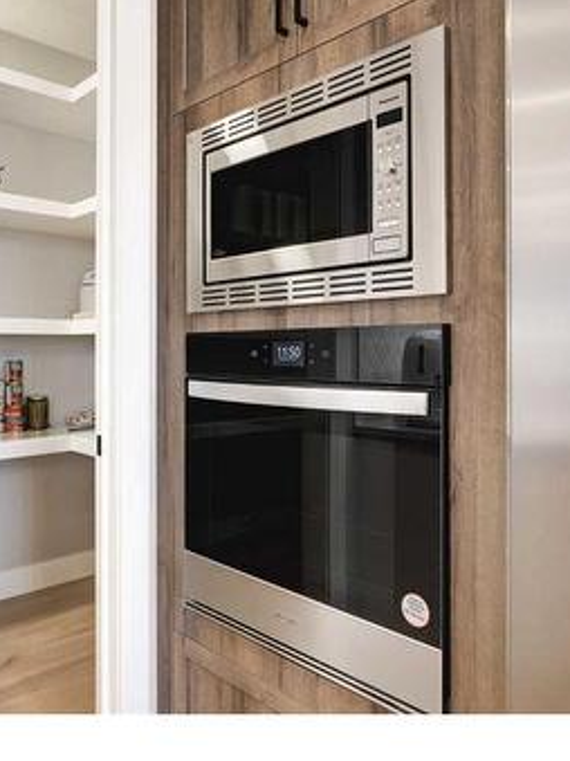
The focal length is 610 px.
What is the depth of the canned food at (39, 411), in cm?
243.8
